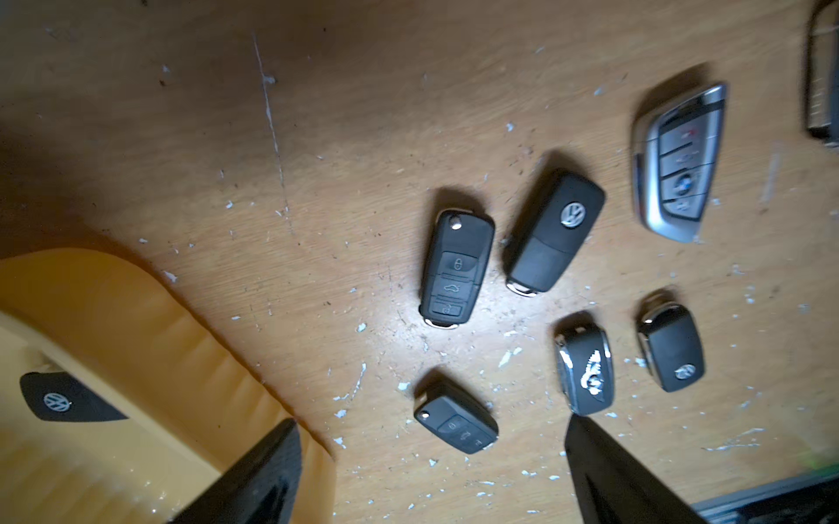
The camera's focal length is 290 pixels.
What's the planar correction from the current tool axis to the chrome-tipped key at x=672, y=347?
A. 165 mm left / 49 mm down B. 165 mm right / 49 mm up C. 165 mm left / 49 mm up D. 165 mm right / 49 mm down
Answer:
D
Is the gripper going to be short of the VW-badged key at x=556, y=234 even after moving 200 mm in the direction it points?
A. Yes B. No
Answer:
B
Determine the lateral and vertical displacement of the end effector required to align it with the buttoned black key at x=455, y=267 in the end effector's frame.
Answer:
14 mm right / 14 mm up
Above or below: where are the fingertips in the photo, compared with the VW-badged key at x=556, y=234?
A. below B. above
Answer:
A
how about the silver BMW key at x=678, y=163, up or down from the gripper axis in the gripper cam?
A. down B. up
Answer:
B
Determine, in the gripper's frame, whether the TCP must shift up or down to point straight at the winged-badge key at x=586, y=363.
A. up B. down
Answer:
B
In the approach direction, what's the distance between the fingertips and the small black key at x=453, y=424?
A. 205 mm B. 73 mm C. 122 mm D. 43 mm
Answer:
B
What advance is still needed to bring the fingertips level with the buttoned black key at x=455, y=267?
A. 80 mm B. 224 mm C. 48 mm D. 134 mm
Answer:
A
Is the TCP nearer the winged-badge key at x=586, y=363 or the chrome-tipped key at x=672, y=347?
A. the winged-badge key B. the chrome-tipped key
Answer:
A
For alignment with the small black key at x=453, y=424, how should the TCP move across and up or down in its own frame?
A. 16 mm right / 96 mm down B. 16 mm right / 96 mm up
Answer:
A
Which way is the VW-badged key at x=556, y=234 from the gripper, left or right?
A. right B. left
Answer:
A
